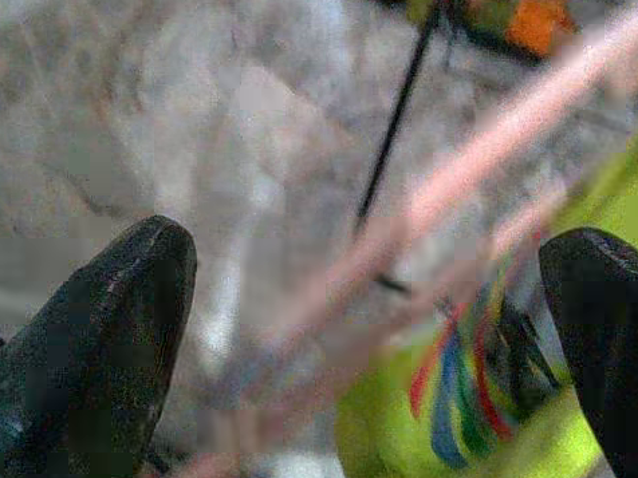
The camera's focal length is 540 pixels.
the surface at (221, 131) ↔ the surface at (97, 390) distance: 974 mm.
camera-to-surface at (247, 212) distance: 911 mm.
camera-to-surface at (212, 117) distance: 1020 mm.
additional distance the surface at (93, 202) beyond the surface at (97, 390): 828 mm.
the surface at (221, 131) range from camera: 1003 mm.
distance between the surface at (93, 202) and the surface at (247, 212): 251 mm.
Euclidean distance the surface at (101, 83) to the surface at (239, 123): 283 mm.
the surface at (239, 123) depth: 1018 mm.
